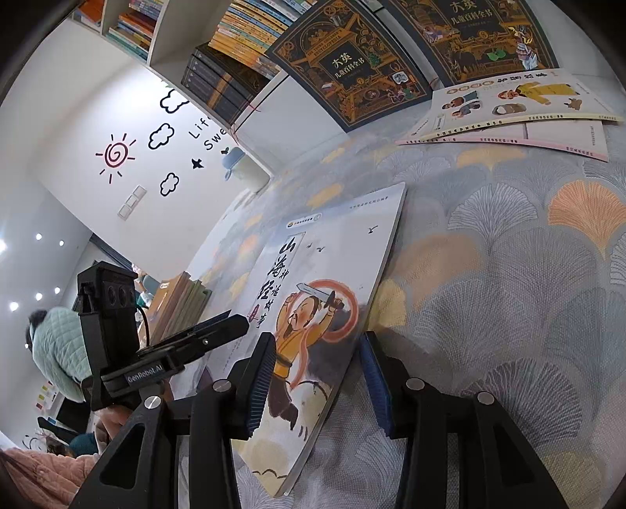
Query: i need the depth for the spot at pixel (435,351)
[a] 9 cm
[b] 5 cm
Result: a
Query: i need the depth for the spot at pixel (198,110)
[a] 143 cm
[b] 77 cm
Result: a
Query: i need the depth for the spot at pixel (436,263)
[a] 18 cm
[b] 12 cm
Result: b
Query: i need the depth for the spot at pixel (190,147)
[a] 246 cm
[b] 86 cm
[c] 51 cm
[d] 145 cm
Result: d
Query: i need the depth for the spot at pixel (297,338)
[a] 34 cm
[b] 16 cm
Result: b
